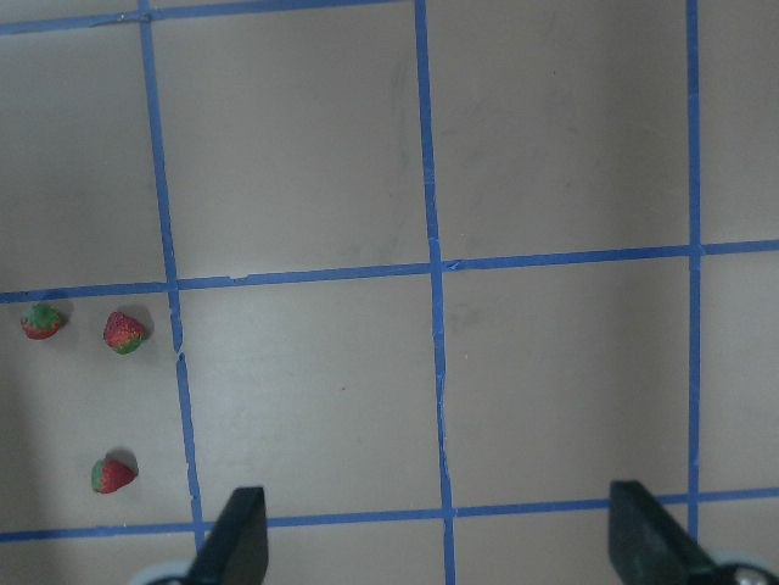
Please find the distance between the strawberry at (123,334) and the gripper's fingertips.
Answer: 42.0cm
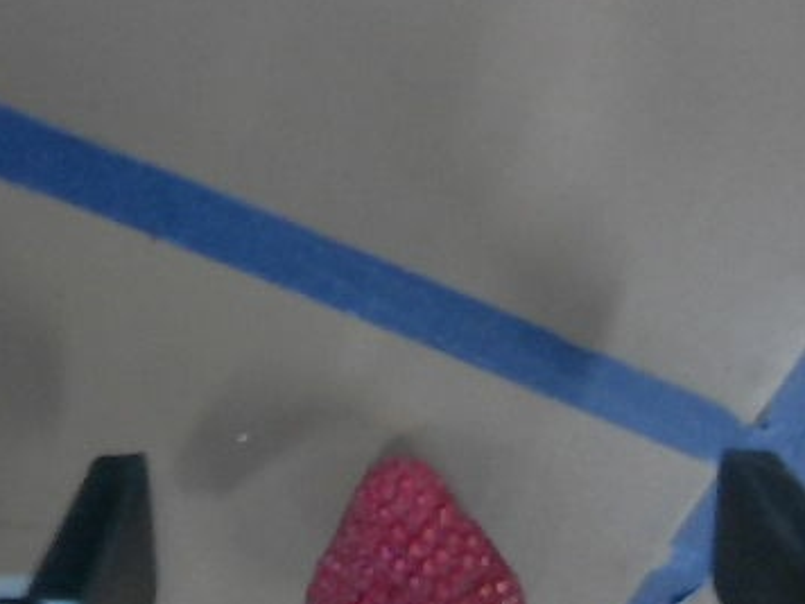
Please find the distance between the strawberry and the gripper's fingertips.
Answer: 1.9cm
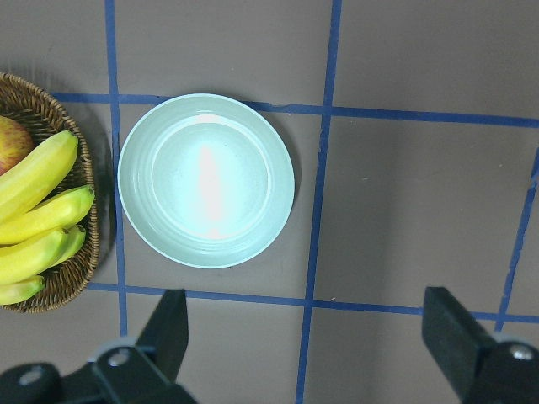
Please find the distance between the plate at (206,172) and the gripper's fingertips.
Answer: 31.1cm
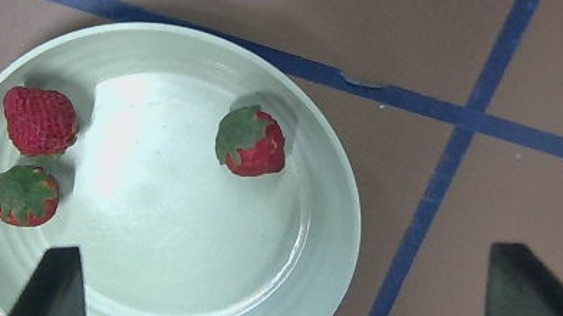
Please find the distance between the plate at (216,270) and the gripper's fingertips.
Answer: 18.8cm
